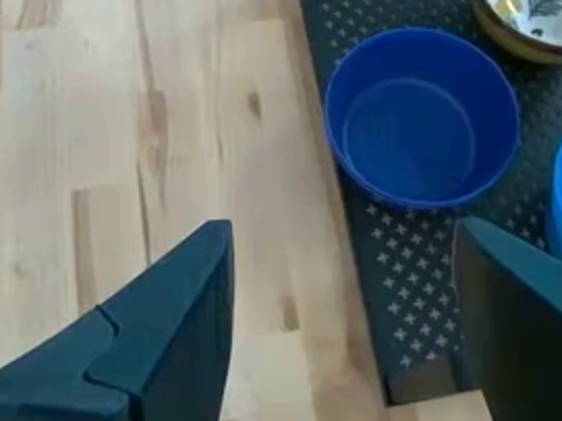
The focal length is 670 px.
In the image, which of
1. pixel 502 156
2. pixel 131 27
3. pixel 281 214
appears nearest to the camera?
pixel 502 156

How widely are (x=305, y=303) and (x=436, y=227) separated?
3.88 inches

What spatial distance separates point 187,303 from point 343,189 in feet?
1.227

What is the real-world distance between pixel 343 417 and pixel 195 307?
347 mm

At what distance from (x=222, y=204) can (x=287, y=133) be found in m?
0.066

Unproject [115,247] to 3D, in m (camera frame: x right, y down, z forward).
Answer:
(-0.104, 0.023, 0.432)

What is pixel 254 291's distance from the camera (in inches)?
16.75

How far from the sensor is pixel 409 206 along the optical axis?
394mm

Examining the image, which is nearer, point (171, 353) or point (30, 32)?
point (171, 353)

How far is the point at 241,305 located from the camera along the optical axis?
1.387 ft

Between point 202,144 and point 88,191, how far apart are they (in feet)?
0.263

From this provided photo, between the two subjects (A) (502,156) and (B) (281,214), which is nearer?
(A) (502,156)

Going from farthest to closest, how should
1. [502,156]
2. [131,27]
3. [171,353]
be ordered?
1. [131,27]
2. [502,156]
3. [171,353]

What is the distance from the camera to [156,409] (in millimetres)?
64

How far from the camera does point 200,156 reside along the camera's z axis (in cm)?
45.3

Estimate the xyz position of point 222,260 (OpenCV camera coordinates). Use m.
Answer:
(-0.008, 0.006, 0.092)

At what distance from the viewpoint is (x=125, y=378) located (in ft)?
0.204

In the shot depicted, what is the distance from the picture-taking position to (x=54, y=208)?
1.440ft

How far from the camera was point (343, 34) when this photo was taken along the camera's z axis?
1.586 feet

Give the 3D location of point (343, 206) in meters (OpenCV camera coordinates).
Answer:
(0.041, -0.003, 0.444)

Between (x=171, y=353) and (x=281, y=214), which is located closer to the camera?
(x=171, y=353)

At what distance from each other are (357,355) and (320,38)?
22.2 centimetres

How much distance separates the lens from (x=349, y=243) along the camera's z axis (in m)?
0.437
